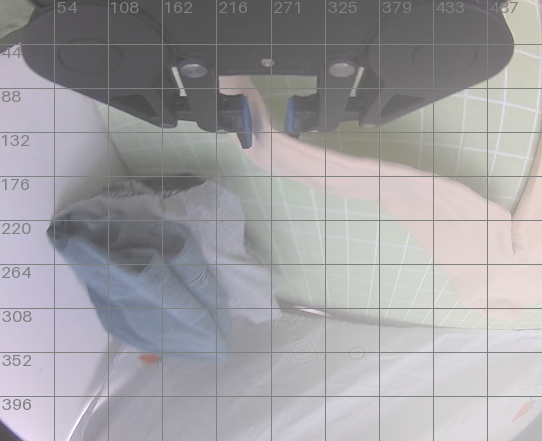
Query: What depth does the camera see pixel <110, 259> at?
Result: 21.3cm.
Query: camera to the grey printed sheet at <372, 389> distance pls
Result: 32.0cm.
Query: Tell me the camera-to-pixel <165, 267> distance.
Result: 21.9cm.
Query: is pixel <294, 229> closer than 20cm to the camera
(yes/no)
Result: No.
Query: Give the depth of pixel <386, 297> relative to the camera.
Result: 36.4cm.
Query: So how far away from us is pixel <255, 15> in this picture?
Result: 3.9cm.
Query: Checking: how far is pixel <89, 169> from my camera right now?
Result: 37.8cm.
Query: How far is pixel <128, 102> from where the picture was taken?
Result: 7.0cm.
